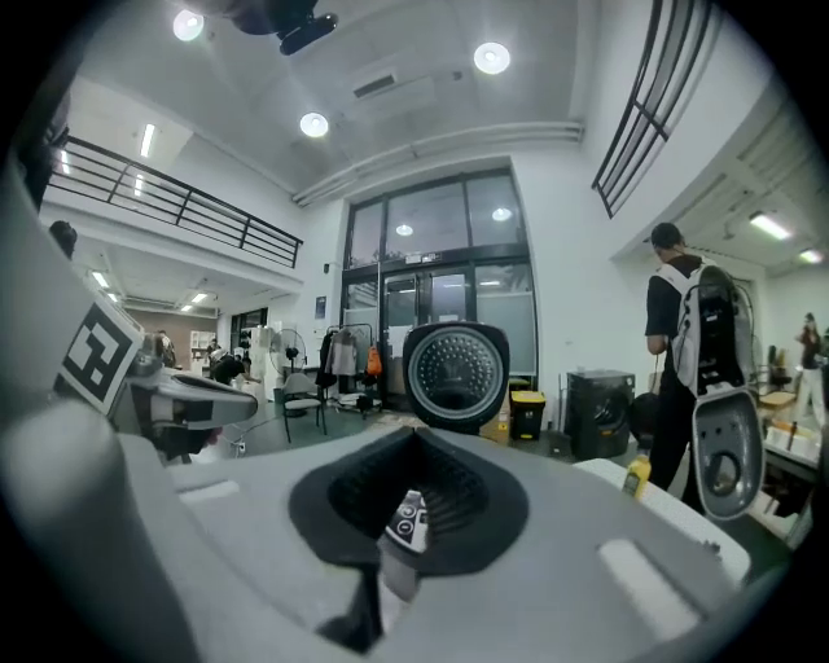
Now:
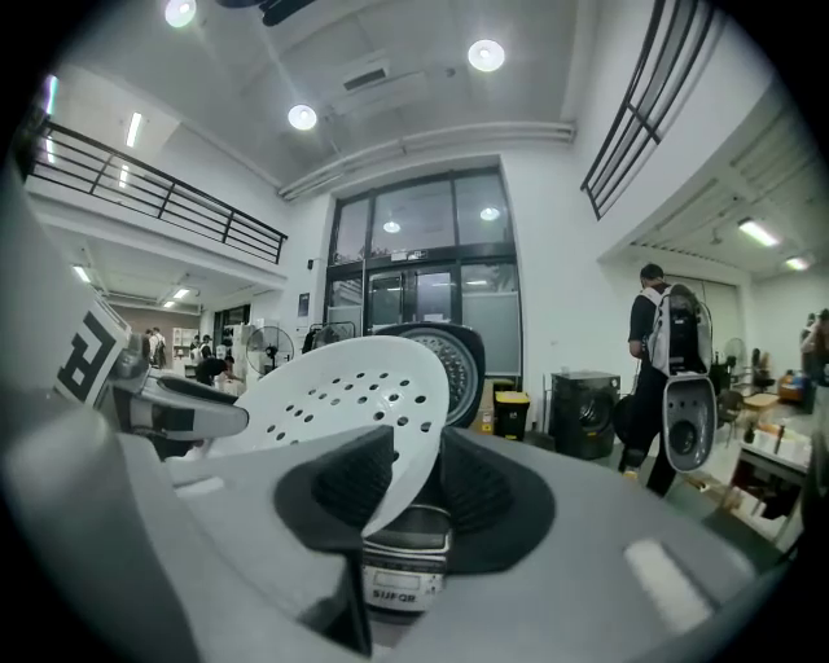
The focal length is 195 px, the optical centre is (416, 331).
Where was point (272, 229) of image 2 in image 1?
[288, 235]
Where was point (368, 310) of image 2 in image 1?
[384, 312]
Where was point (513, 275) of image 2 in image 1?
[527, 275]
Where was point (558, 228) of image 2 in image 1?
[571, 227]
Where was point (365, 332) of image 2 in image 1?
[382, 333]
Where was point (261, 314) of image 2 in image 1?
[278, 317]
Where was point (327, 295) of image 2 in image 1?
[343, 298]
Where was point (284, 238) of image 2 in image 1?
[299, 243]
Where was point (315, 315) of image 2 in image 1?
[332, 317]
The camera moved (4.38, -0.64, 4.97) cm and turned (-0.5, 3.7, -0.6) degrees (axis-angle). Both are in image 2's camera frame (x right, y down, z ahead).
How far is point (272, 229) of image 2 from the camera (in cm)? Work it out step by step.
Match in image 1: (288, 235)
Lens distortion: too large to triangulate
Estimated depth ≈ 338.6 cm
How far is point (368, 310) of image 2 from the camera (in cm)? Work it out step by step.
Match in image 1: (384, 312)
Lens distortion: small
Corrected for the turn = (384, 312) rotated by (0.5, -3.7, 0.6) degrees = (371, 310)
Parallax in x = 371 − 368 = 3 px, too small to triangulate
Estimated depth ≈ 338.9 cm
